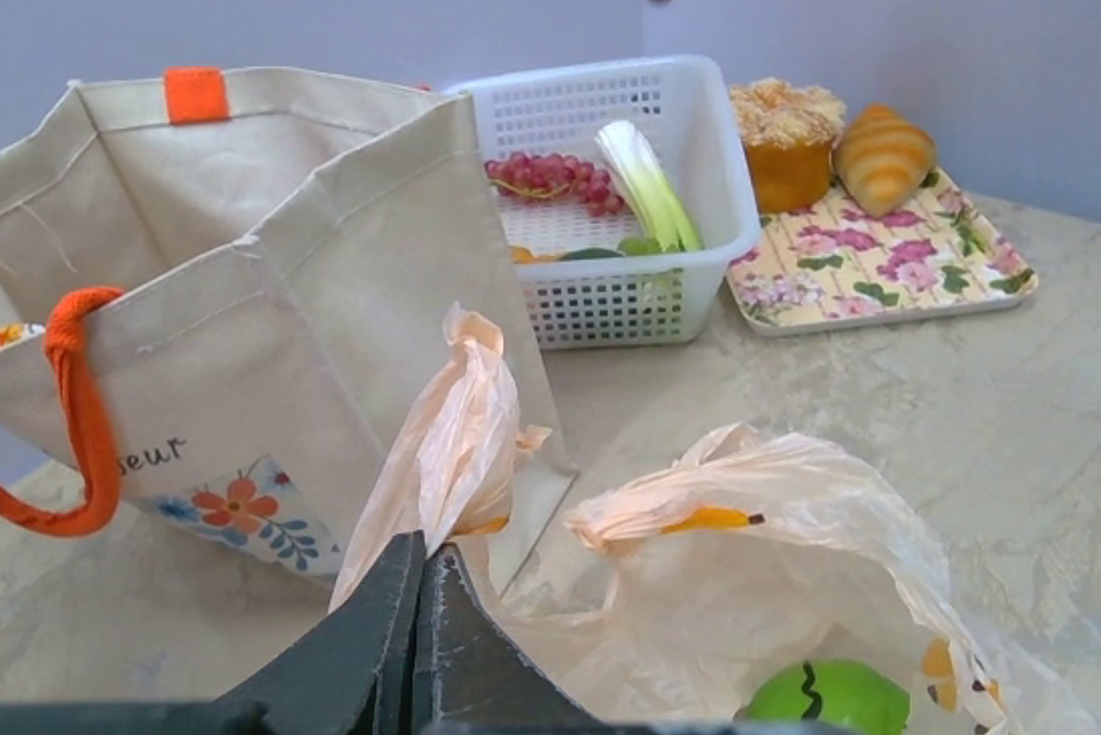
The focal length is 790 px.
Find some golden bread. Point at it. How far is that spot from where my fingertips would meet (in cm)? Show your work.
Where the fingertips would meet: pixel (426, 557), depth ≈ 14.8 cm
Golden bread: pixel (884, 150), depth ≈ 67.1 cm
Forward = object depth − fingertip depth = 67.1 − 14.8 = 52.3 cm
Right of the fingertips ≈ 36.6 cm
Down from the fingertips ≈ -26.4 cm
Distance = √(forward² + right² + down²) = √(52.3² + 36.6² + (-26.4)²) = 69.1 cm
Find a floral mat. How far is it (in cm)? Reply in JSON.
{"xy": [900, 260], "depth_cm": 62.7}
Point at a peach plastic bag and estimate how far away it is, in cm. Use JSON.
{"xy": [759, 542], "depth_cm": 31.5}
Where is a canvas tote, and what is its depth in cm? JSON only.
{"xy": [278, 280], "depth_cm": 31.4}
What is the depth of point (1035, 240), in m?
0.626
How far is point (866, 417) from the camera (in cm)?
52.3
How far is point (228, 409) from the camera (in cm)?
35.0
